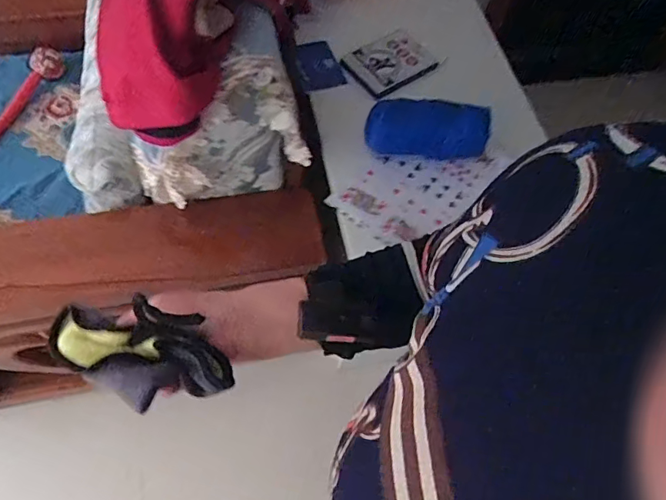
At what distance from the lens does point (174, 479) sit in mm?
1800

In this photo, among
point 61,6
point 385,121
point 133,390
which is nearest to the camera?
point 133,390

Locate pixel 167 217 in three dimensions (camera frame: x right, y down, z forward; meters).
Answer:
(-0.331, -0.065, 1.002)

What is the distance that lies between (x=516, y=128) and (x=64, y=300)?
0.911 meters

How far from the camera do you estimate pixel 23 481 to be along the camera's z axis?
1.688m

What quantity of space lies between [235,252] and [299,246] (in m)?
0.130

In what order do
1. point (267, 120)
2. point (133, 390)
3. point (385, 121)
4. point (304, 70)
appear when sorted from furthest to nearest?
point (304, 70) → point (385, 121) → point (267, 120) → point (133, 390)

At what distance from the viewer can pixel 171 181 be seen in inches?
35.63

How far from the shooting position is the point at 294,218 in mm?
1036

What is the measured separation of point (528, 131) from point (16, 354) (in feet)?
3.698

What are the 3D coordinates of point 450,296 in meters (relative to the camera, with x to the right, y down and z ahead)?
(0.067, 0.027, 0.286)

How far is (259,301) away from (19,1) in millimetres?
1394

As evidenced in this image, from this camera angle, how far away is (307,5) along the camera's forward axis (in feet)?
3.250

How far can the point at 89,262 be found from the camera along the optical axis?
929 millimetres

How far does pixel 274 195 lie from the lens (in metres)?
1.025

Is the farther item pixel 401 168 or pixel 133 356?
pixel 401 168

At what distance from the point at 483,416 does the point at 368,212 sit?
67.8cm

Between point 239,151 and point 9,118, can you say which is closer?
point 239,151

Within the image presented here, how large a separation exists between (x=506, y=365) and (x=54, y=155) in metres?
1.262

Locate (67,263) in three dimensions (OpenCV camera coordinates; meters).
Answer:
(-0.486, 0.025, 0.916)

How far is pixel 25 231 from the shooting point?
95.4cm

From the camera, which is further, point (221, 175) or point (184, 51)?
point (221, 175)

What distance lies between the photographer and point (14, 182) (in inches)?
46.55
